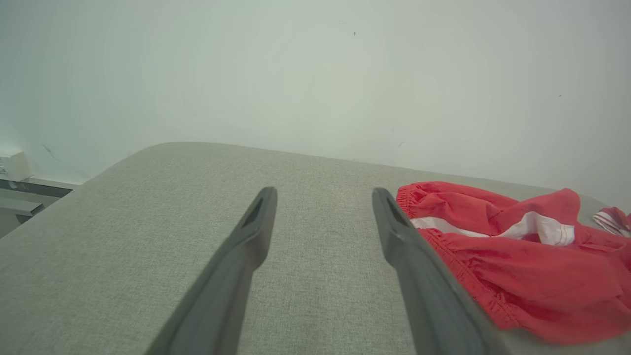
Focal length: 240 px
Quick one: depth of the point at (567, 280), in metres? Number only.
0.203
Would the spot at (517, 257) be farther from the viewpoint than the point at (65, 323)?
Yes
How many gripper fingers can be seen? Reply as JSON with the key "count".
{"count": 2}
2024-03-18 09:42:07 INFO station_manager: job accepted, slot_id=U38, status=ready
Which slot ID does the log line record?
The log line records slot ID U38.
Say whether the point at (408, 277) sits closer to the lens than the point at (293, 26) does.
Yes
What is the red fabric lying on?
A greyish table-like surface
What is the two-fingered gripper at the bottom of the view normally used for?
It is normally used for grasping and holding objects so a robot can move them.
